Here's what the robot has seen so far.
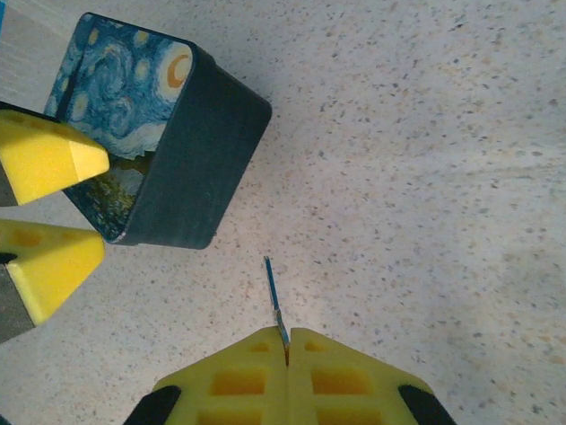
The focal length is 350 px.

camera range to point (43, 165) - 8.2 inches
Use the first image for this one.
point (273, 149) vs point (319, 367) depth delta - 7.0 inches
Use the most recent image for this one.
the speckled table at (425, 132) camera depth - 7.5 inches
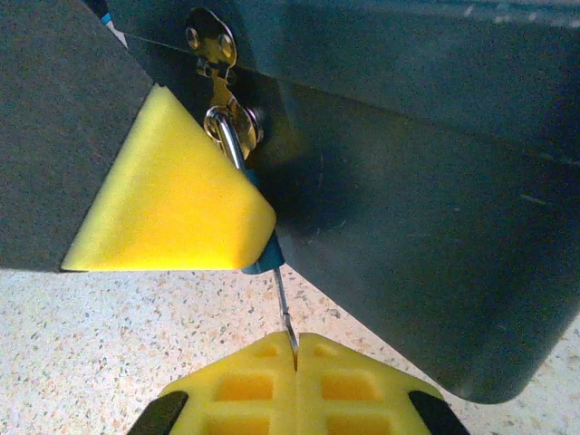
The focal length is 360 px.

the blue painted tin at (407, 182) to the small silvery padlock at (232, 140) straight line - 1.7 inches
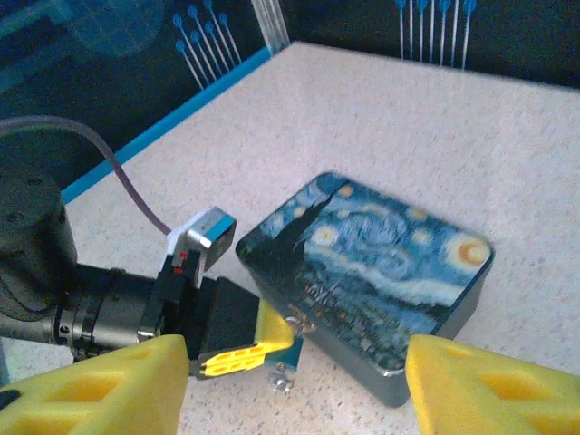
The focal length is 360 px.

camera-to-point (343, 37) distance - 26.9 inches
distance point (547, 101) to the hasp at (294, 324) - 16.8 inches
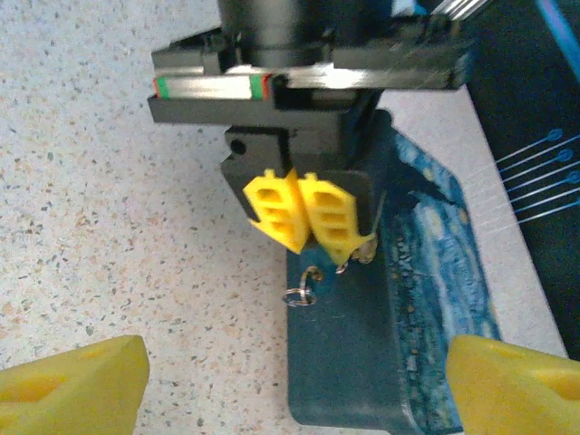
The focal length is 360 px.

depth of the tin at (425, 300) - 7.2 inches
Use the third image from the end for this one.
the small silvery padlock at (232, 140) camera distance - 3.4 inches
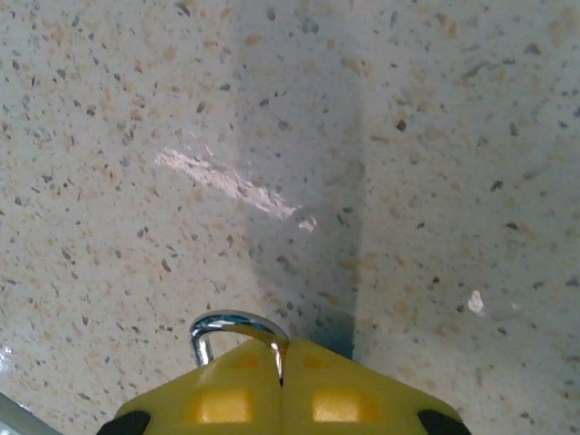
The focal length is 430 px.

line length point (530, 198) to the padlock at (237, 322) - 2.8 inches
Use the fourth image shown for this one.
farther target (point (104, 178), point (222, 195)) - Point (222, 195)
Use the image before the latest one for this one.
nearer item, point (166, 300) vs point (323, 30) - Point (323, 30)
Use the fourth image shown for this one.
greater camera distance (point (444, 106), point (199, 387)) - Point (444, 106)
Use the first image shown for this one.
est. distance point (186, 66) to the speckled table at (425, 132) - 5.4 inches
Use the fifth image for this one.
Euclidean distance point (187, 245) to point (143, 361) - 2.0 inches
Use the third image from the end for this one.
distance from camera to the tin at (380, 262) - 10.7 inches
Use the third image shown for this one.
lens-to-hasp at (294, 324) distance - 10.8 inches
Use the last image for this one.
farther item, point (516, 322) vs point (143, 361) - Point (143, 361)
